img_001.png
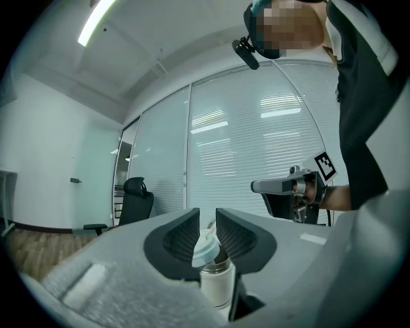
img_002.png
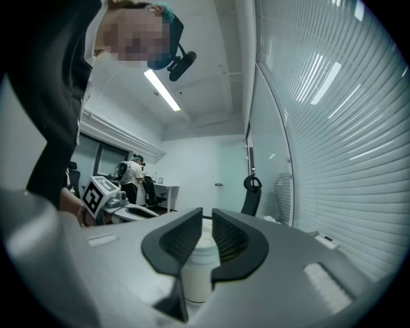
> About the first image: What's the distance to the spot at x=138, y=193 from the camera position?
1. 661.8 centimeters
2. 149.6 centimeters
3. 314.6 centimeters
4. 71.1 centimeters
4
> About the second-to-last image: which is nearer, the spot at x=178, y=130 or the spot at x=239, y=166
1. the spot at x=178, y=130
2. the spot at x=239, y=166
2
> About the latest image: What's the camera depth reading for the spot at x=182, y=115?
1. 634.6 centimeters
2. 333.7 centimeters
2
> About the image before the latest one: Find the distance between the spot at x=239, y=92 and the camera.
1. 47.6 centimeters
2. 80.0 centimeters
2
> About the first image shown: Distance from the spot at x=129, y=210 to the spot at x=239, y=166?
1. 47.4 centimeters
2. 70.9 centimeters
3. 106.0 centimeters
3
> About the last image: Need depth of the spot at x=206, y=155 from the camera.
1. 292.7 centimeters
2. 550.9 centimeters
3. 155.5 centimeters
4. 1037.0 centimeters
1
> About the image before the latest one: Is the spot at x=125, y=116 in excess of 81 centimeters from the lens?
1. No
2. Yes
2
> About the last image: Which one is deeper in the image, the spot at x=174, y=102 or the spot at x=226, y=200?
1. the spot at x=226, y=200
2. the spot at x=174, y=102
1
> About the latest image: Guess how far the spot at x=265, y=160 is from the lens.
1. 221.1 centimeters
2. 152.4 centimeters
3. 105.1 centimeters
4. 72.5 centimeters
3
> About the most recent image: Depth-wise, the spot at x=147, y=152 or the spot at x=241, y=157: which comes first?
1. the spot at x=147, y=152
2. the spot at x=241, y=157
2
